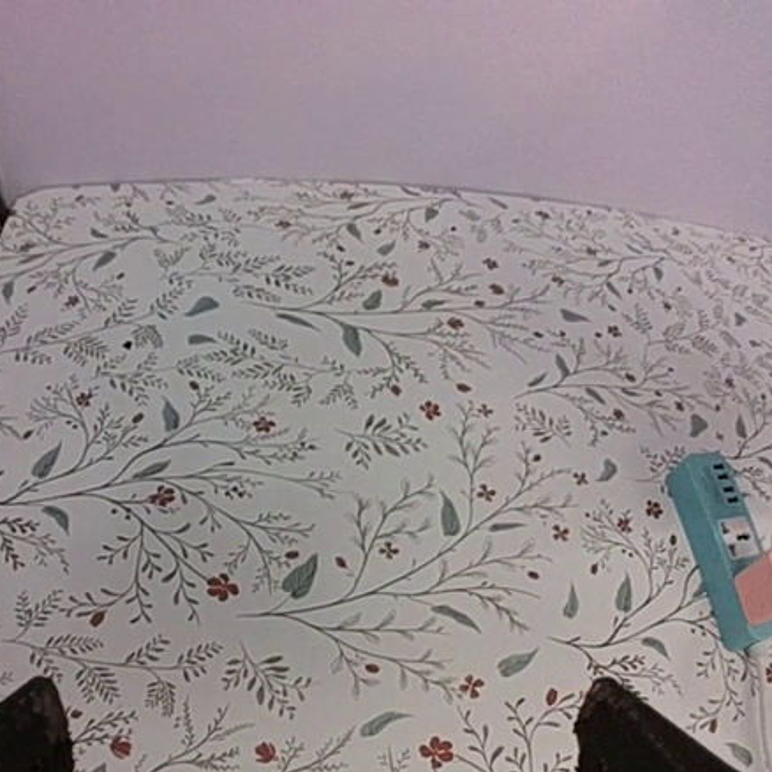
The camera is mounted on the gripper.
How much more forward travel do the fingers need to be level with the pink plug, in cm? 17.4 cm.
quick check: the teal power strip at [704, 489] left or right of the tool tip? Right.
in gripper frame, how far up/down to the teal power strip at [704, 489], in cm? 13.4 cm down.
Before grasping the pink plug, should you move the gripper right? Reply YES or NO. YES.
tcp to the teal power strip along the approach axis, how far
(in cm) 27.7 cm.
